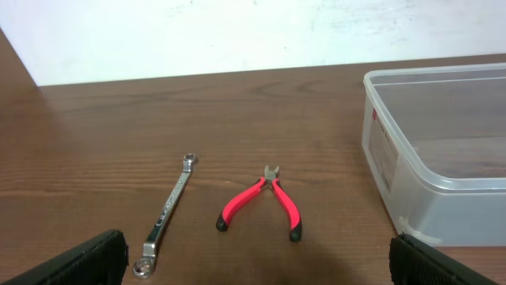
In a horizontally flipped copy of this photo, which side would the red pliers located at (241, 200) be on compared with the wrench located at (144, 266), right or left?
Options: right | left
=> left
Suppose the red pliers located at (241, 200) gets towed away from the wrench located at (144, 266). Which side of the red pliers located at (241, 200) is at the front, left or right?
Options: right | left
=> right
